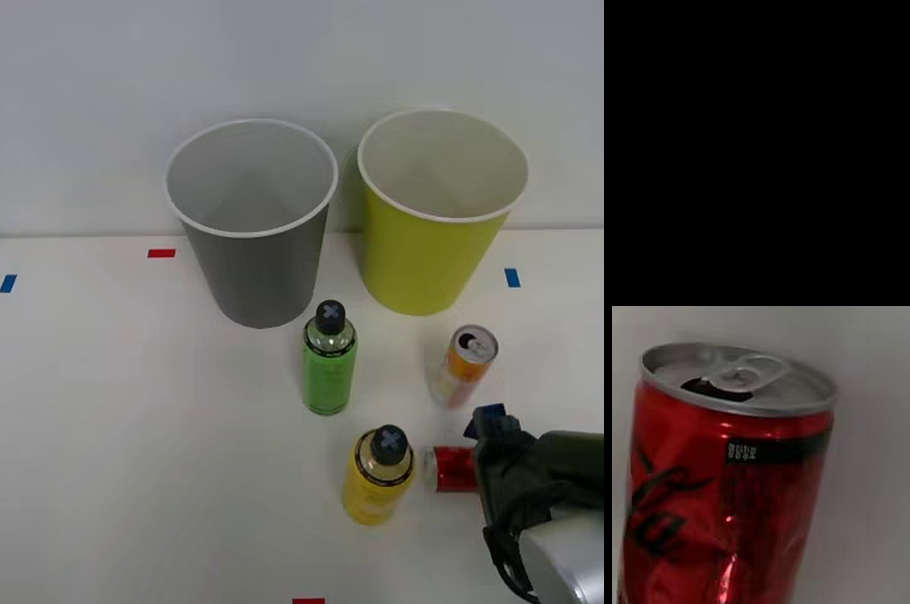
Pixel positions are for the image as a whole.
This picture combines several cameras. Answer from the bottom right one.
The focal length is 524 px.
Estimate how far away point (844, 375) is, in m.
0.155
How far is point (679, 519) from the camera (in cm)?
12.6
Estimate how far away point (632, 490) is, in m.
0.137
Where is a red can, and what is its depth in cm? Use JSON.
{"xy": [723, 538], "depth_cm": 12.6}
